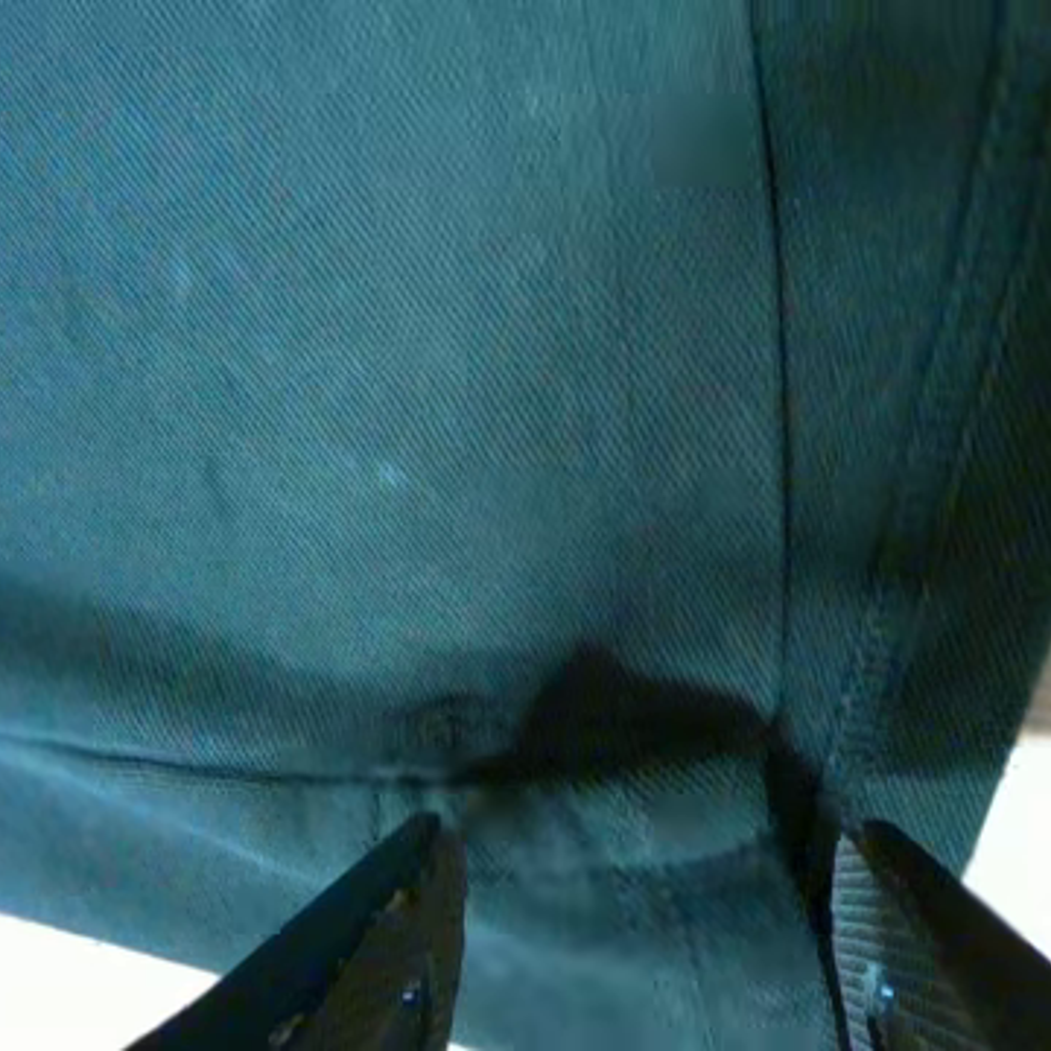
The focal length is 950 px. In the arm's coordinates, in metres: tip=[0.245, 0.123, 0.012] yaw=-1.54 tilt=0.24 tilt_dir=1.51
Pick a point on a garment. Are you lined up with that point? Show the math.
Garment: pixel (430, 398)
Spot straight below the gripper: (684, 753)
Error right in the picture ~ -0.031 m
Error up in the picture ~ 0.040 m
Picture right, in the arm's axes = (cos(yaw), sin(yaw)) = (cos(-1.54), sin(-1.54)) = (0.031, -1.000)
Picture up, in the arm's axes = (-sin(yaw), cos(yaw)) = (1.000, 0.031)
Move = error right * picture right + error up * picture up = -0.031 * (0.031, -1.000) + 0.040 * (1.000, 0.031) = (0.039, 0.032) m
Goal = tip + move = (0.245, 0.123) + (0.039, 0.032) = (0.284, 0.155) m
Distance to move = sqrt(0.039**2 + 0.032**2) = 0.050 m
Lined up (within 0.02 m)? 0.050 >= 0.02, so no
